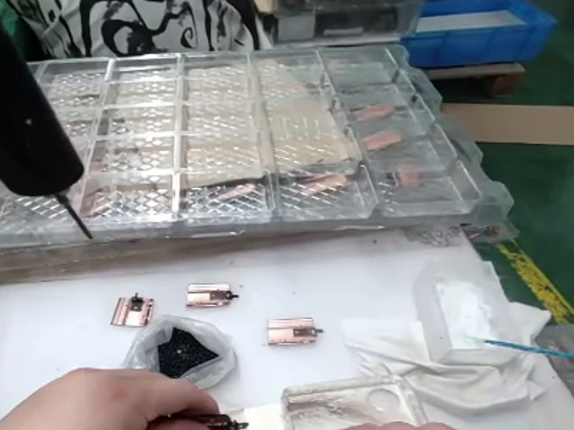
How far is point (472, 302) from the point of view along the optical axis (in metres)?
0.45

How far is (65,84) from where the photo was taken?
2.128ft

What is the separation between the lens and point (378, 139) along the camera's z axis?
571mm

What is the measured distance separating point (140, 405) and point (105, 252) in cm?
31.6

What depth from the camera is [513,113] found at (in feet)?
7.30

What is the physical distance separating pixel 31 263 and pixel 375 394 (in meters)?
0.38

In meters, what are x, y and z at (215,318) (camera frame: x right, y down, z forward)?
(-0.069, 0.130, 0.428)

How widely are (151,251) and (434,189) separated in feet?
1.02

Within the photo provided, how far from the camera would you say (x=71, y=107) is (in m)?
0.60

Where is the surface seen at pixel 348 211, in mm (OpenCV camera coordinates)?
(53, -1, 437)

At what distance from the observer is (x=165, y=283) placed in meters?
0.47

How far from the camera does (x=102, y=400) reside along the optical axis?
0.630 feet

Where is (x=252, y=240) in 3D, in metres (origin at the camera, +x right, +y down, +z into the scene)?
(-0.041, 0.039, 0.547)

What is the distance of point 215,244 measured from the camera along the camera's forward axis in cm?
53.8

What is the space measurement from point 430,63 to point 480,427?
83.73 inches

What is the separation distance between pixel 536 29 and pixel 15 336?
8.238 ft

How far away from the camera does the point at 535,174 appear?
2044 millimetres
